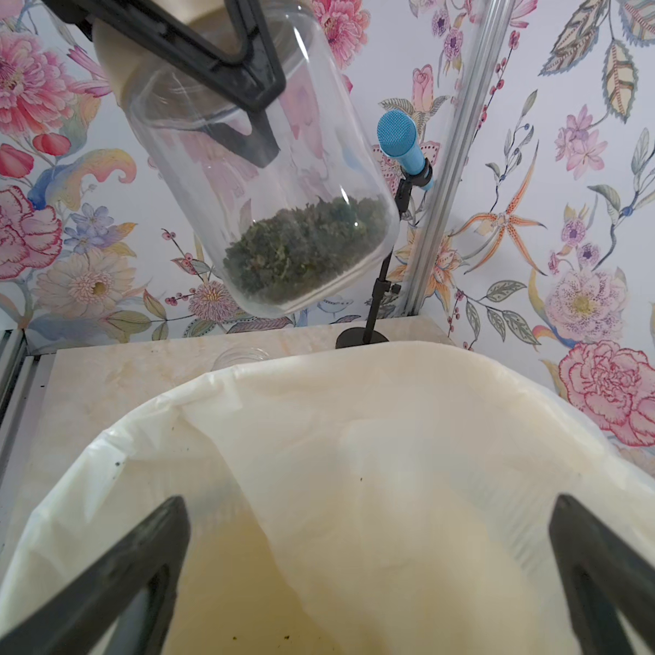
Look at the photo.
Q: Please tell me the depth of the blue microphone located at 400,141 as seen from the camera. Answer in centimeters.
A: 44.6 cm
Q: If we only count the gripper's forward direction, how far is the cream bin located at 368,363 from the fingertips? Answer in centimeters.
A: 12.5 cm
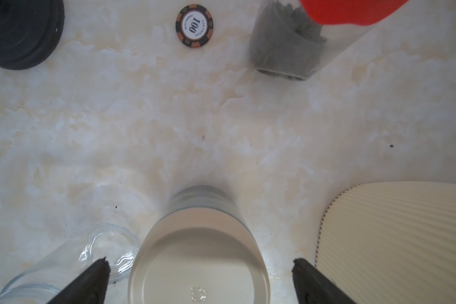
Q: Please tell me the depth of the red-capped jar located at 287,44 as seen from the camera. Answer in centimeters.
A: 12.9 cm
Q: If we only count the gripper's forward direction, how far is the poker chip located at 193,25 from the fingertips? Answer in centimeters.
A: 17.7 cm
